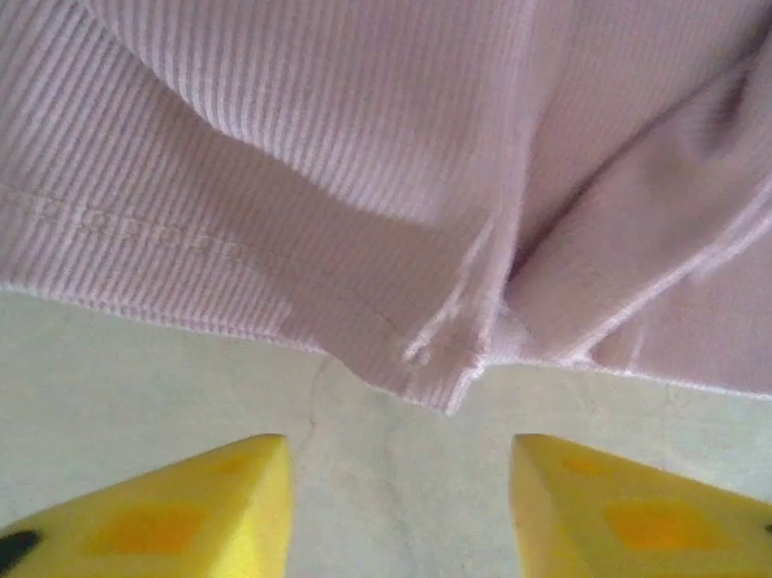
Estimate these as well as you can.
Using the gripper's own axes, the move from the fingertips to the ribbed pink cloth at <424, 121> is 0.004 m right, 0.045 m up and 0.030 m forward.
